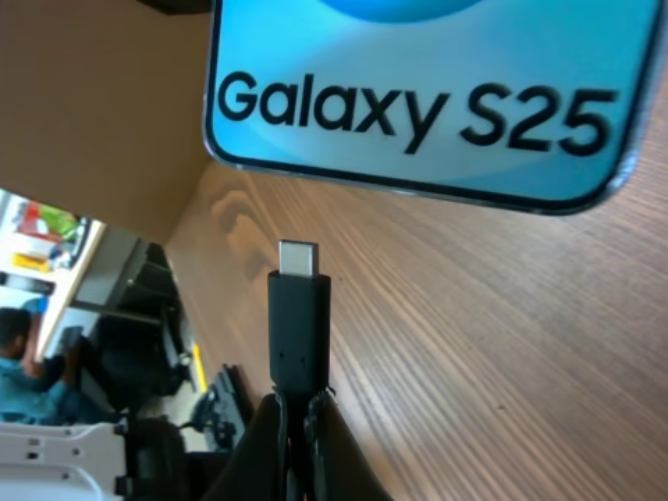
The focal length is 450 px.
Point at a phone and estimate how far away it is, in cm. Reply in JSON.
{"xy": [472, 102], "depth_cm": 6.5}
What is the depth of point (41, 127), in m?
0.691
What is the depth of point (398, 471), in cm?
34.5
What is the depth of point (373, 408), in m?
0.380
